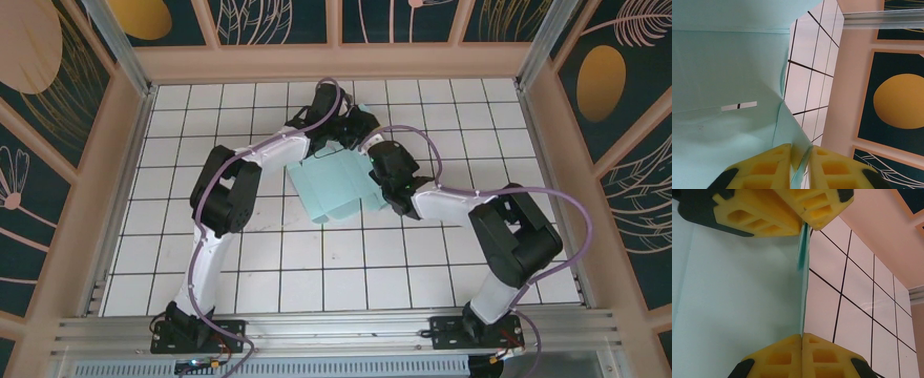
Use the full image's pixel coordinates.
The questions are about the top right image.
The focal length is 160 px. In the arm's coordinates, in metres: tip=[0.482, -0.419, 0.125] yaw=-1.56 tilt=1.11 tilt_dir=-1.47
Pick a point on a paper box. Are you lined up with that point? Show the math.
Paper box: at (727, 79)
Where the gripper would land, going straight down: (697, 116)
Gap right in the picture ≈ 0.036 m
Gap up in the picture ≈ 0.024 m
Picture right, in the arm's axes = (cos(yaw), sin(yaw)) = (cos(-1.56), sin(-1.56)) = (0.011, -1.000)
Picture up, in the arm's axes = (-sin(yaw), cos(yaw)) = (1.000, 0.011)
Move = gap right · picture right + gap up · picture up = 0.036 · (0.011, -1.000) + 0.024 · (1.000, 0.011) = (0.024, -0.036) m
Target = tip + move = (0.482, -0.419) + (0.024, -0.036) = (0.506, -0.455) m
Distance to move = √(0.024² + (-0.036)²) = 0.043 m
Lined up (within 0.02 m)? 0.043 ≥ 0.02, so no
